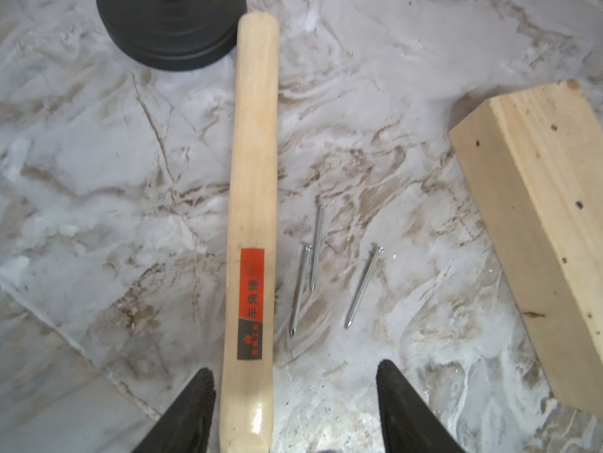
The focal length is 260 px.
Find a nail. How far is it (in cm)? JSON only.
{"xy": [380, 249], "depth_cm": 18.0}
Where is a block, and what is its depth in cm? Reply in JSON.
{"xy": [567, 224], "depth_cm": 16.1}
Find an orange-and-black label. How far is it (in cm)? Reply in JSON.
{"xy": [251, 255], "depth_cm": 15.2}
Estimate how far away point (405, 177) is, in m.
0.200
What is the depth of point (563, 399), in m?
0.172
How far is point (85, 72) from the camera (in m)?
0.190
